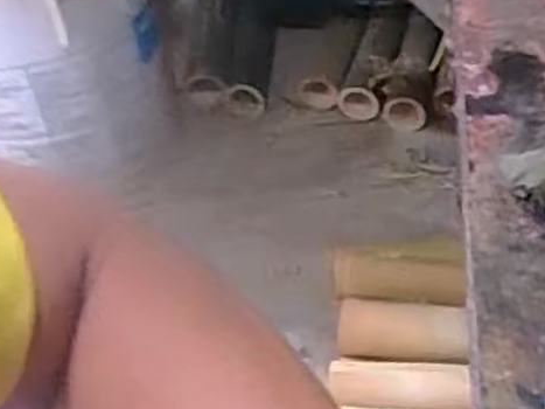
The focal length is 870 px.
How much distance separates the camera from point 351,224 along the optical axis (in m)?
1.475

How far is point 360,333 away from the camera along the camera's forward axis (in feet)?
3.687

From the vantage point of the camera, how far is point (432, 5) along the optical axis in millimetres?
1121

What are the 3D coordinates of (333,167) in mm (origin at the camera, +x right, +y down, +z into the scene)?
(107, -63, 1541)

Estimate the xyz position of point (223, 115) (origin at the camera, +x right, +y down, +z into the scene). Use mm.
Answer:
(-76, -153, 1595)

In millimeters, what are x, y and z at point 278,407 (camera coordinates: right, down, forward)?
(2, 68, 296)

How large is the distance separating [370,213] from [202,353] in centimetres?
118.6

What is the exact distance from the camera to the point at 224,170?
158.0cm

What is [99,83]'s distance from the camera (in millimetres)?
1314

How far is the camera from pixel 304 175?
1563 mm

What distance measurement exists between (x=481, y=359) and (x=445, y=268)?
25.15 inches

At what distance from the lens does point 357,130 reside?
1.578 m

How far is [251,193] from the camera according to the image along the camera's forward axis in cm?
155.9

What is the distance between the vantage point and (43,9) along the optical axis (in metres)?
1.211

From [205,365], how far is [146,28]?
44.79 inches

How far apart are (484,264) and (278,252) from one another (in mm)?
696
